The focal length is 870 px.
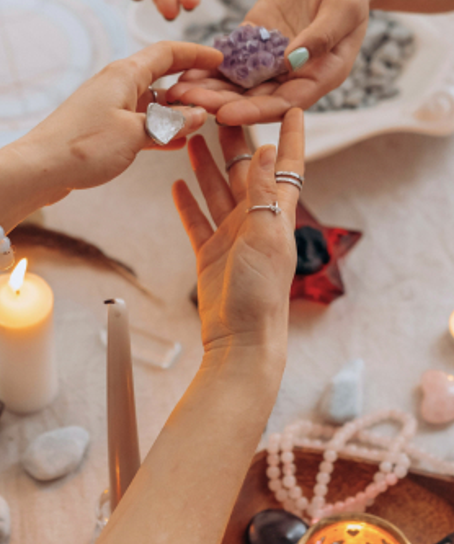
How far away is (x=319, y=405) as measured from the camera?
2.97 ft

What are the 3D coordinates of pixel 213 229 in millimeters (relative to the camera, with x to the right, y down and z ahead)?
(-14, -42, 859)

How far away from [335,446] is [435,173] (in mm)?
453

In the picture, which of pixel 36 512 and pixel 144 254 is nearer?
pixel 36 512

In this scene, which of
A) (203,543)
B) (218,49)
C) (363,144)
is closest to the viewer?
(203,543)

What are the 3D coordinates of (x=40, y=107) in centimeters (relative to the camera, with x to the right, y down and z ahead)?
(-25, -22, 118)

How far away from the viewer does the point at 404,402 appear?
916 millimetres

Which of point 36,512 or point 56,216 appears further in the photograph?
point 56,216

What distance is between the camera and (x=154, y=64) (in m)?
0.83

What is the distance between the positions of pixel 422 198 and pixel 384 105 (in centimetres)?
13

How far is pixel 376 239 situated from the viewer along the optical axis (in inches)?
42.1

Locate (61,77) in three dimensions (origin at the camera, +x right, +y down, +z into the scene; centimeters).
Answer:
(-23, -27, 121)

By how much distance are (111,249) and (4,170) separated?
1.03 feet

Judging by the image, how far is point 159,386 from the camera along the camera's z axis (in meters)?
0.92

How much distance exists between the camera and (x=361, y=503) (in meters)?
0.80

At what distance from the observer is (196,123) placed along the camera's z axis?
2.70ft

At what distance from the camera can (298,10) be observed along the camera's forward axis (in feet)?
3.40

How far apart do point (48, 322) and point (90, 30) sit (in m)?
0.59

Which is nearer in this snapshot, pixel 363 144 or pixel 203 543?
pixel 203 543

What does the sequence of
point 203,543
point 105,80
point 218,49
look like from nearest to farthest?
point 203,543, point 105,80, point 218,49

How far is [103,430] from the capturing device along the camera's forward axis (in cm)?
88

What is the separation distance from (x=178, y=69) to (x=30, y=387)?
14.0 inches

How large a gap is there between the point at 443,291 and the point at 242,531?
40 cm
